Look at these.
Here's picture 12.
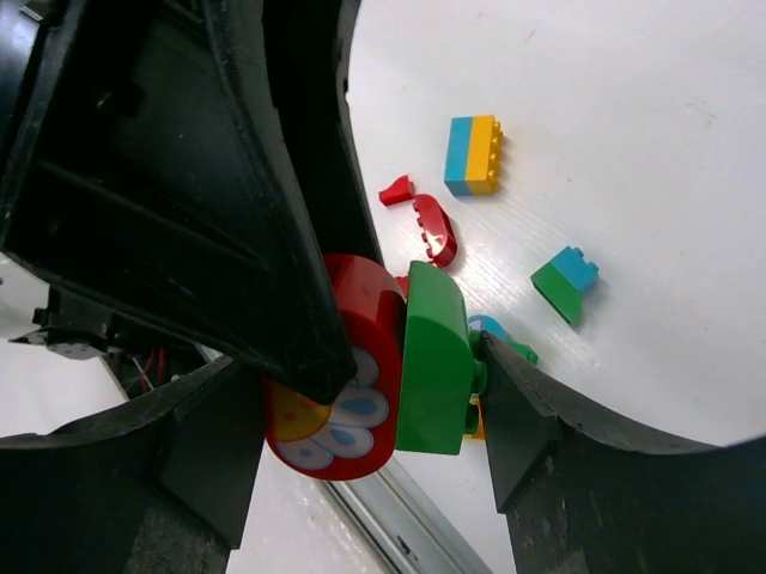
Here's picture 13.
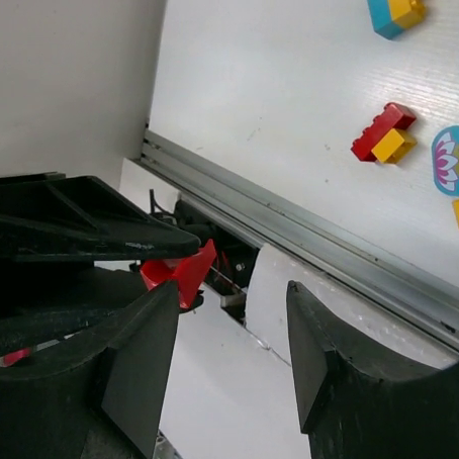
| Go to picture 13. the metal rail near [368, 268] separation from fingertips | 355 mm |
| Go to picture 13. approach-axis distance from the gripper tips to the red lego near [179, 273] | 7 mm |
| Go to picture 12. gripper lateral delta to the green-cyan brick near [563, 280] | right 133 mm |
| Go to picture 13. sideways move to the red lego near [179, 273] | left 20 mm |
